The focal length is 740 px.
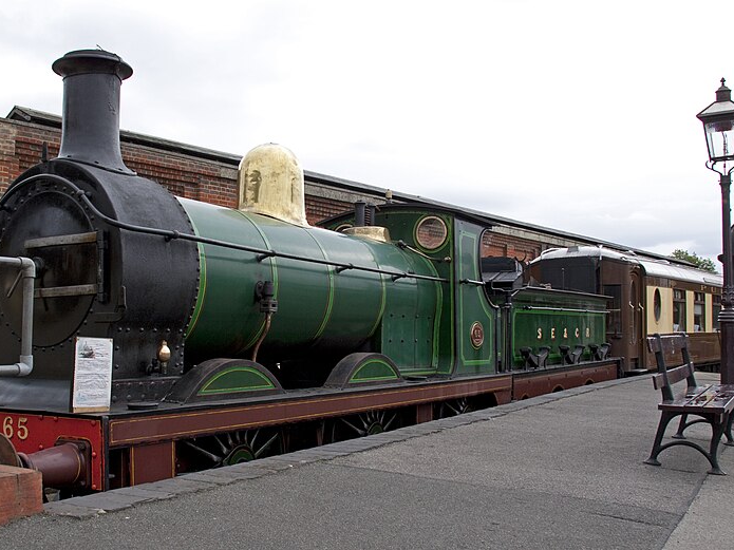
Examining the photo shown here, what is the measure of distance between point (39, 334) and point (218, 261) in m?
1.33

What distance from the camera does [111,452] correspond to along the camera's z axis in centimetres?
442

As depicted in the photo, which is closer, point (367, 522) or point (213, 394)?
point (367, 522)

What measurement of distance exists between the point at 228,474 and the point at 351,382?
2.20 m

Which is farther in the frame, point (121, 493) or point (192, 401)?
point (192, 401)

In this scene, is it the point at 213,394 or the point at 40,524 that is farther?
the point at 213,394

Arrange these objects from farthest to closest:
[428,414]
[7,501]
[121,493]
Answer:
[428,414], [121,493], [7,501]

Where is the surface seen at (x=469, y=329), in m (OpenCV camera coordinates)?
(1.20, 0.64, 8.71)

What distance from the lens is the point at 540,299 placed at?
10867mm

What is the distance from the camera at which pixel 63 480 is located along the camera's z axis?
13.4ft

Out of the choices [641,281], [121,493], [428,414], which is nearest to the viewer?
[121,493]

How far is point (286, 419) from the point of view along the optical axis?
567 centimetres

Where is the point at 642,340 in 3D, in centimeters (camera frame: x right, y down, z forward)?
(572, 136, 1553)

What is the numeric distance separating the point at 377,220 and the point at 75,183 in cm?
447

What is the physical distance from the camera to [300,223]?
23.4 feet

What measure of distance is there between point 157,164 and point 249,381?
668 centimetres

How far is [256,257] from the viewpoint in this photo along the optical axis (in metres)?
5.93

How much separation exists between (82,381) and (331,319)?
2.86 meters

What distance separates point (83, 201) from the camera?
479 cm

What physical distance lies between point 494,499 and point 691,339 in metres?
15.0

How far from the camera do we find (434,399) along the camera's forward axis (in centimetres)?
766

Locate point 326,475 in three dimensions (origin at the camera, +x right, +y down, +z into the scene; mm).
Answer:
(-255, 1271, 4691)

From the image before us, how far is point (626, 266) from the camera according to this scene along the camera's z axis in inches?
583
